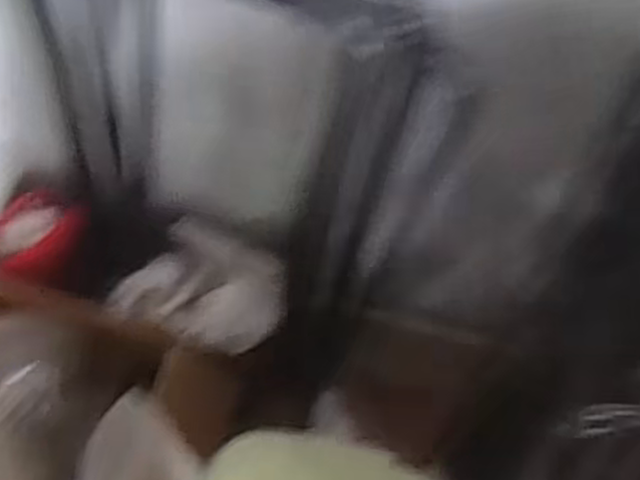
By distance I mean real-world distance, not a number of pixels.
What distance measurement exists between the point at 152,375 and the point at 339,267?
0.997ft

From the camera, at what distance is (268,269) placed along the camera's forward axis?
1164 mm

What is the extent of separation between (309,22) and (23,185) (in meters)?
0.666

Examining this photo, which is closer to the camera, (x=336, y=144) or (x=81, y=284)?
(x=336, y=144)

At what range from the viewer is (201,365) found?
44.19 inches

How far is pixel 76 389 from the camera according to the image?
1034mm

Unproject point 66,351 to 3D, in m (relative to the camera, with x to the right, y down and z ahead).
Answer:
(-0.340, 0.150, 1.047)

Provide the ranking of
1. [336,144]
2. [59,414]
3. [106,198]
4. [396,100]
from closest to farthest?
[396,100], [336,144], [59,414], [106,198]

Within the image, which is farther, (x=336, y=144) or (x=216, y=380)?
(x=216, y=380)

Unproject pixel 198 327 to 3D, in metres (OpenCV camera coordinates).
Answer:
(-0.174, 0.124, 1.119)

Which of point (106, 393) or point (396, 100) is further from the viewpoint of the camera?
point (106, 393)

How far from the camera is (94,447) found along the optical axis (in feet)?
3.217

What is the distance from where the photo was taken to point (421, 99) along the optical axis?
744 mm

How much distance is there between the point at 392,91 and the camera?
0.750 meters

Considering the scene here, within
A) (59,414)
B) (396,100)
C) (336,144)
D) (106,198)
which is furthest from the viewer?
(106,198)

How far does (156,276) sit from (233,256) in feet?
0.369

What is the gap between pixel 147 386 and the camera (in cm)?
107.9

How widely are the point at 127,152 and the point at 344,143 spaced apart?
10.35 inches

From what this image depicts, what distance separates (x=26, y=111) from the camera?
1.074 metres

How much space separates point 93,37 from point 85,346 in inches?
17.58

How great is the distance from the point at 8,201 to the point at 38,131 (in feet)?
0.405

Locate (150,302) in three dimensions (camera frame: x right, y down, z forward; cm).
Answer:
(-23.8, 8.8, 109.9)

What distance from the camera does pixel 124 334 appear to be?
1.078 m
